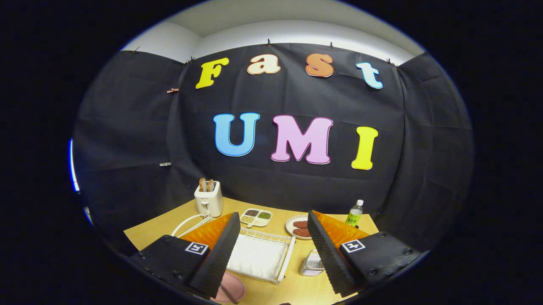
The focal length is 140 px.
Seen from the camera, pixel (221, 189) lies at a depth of 92.6 cm.
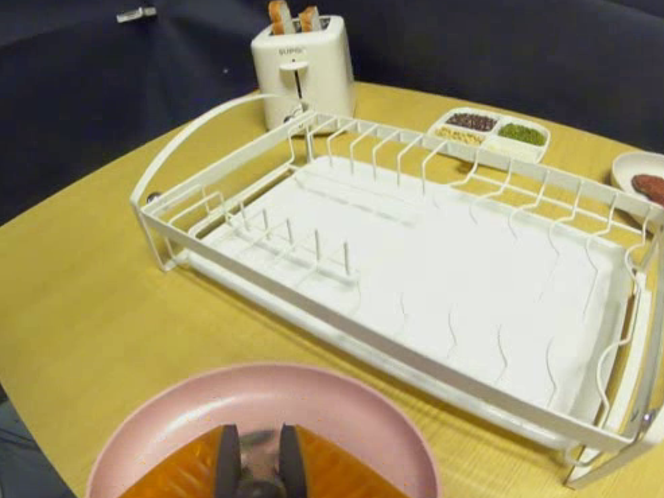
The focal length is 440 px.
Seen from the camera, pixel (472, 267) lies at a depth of 35.5 cm.
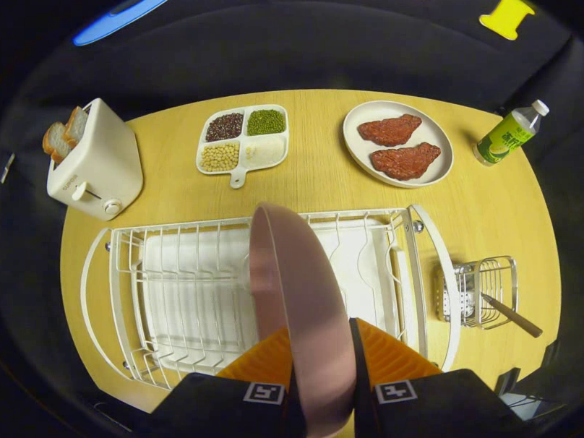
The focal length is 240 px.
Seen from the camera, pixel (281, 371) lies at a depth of 8.2 cm.
